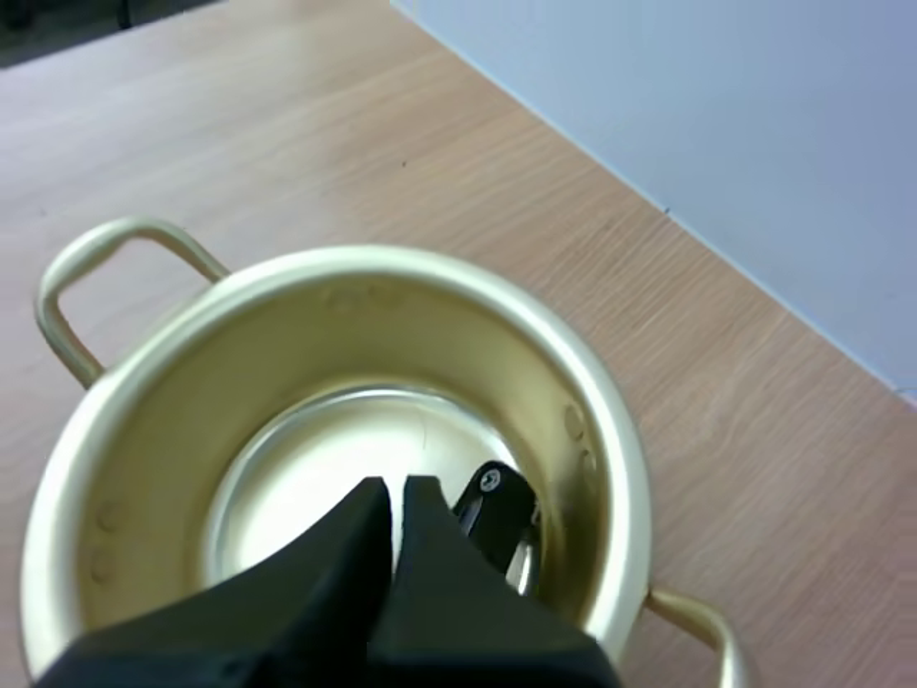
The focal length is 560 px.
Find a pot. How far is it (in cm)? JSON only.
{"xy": [323, 369], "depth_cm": 21.0}
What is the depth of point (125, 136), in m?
0.33
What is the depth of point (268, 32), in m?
0.39
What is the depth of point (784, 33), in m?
0.21
